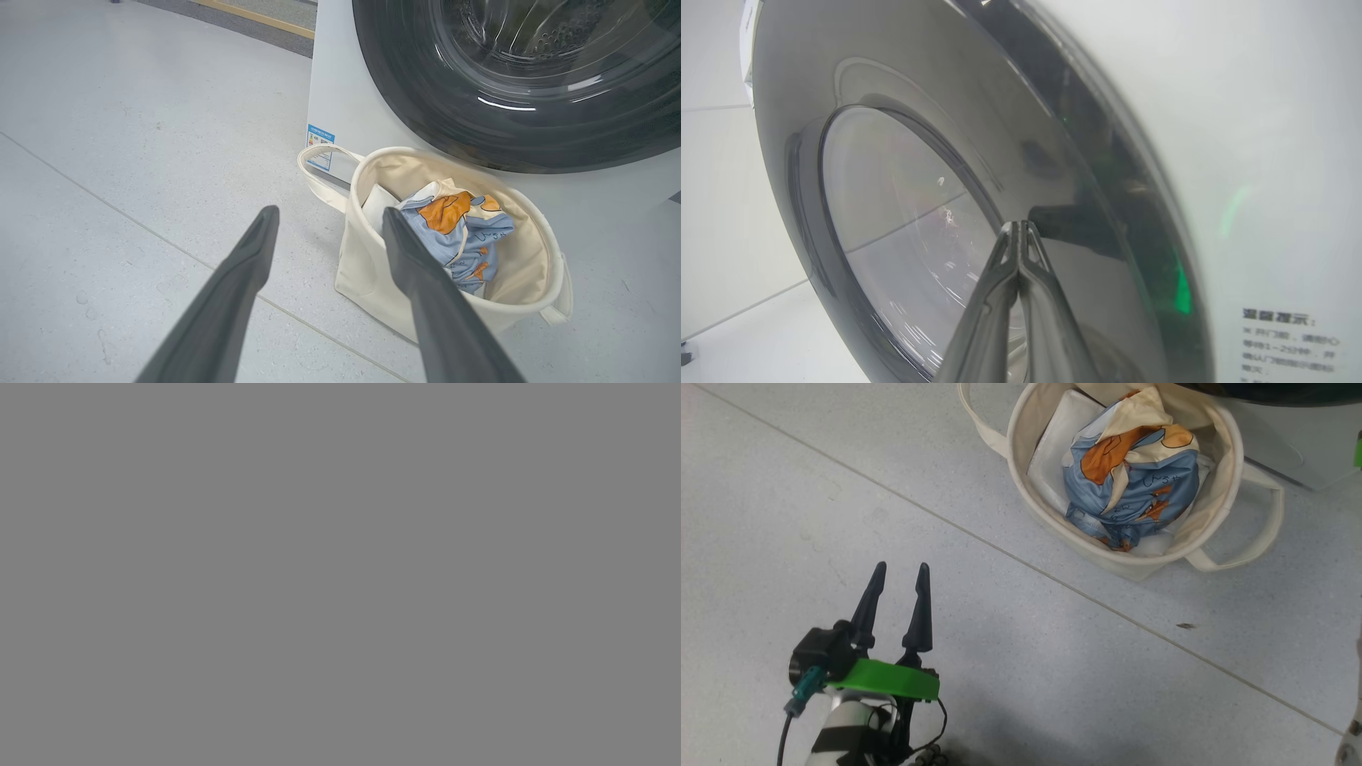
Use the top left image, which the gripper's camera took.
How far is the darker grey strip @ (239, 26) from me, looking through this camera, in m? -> It's 1.276 metres away.
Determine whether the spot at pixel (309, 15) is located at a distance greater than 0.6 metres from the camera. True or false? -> True
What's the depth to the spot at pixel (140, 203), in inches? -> 22.7 inches.
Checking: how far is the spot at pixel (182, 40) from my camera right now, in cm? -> 119.8 centimetres, roughly.
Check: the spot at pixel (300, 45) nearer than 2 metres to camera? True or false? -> True
